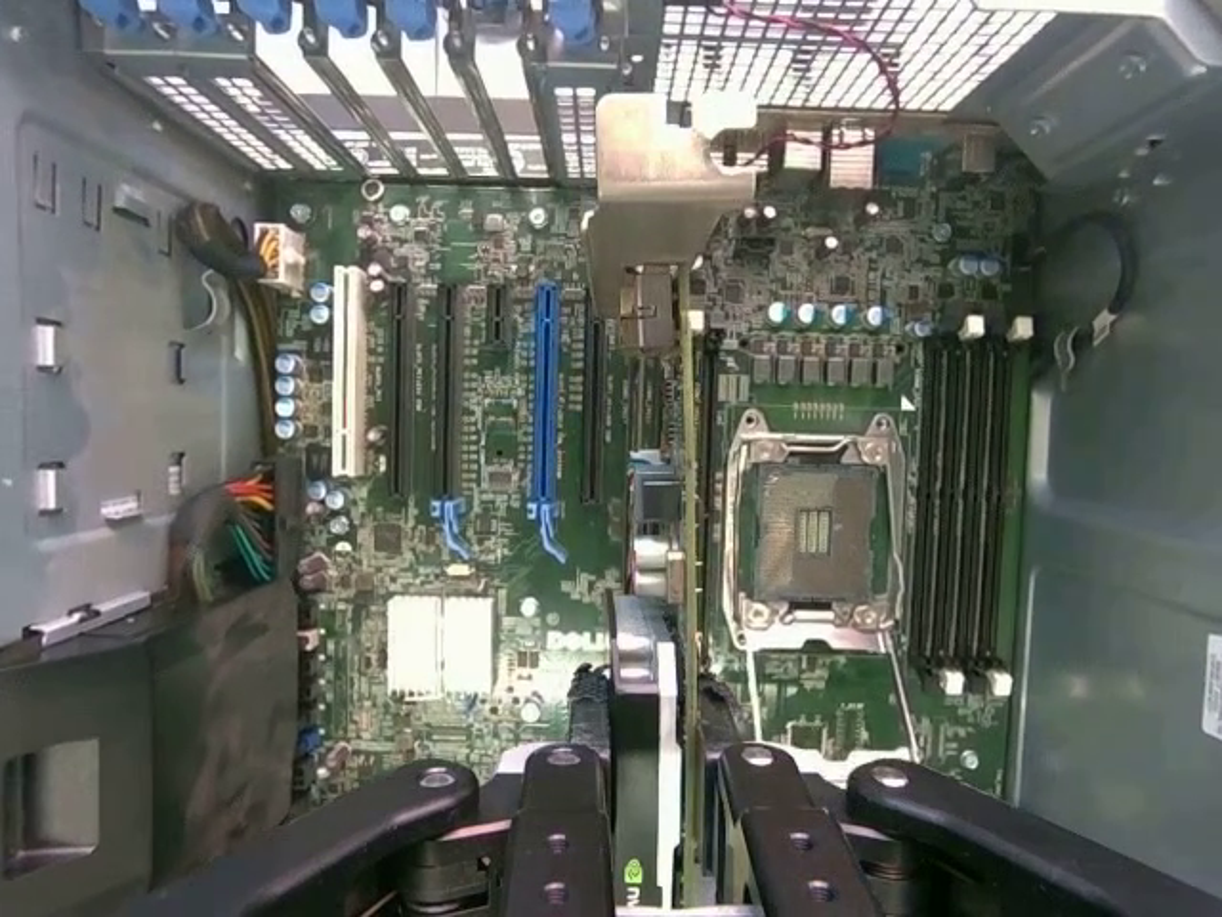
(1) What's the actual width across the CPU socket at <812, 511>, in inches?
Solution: Roughly 3.0 inches.
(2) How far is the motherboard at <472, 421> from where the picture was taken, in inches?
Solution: 12.5 inches from the camera.
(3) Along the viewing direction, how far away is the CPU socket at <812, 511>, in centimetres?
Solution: Roughly 32.0 centimetres.
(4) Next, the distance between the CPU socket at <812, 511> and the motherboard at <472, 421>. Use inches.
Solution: I'd say 5.9 inches.
